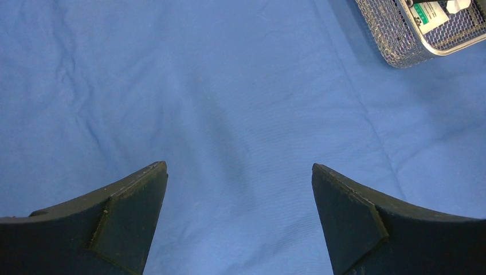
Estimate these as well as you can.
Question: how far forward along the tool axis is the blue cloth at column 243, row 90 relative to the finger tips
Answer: approx. 0.157 m

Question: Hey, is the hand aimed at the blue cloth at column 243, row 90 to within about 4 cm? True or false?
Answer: false

